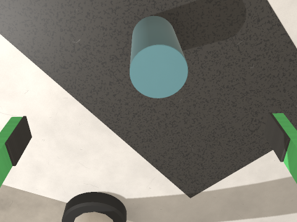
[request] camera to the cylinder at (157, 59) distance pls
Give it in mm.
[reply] Roughly 198 mm from the viewpoint.
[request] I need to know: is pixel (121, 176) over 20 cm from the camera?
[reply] Yes
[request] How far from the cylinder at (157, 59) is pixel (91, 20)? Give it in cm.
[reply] ~10.6 cm
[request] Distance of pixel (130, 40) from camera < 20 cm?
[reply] No
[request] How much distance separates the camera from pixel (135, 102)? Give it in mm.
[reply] Close to 318 mm.
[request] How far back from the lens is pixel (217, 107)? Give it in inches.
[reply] Around 12.8 in.
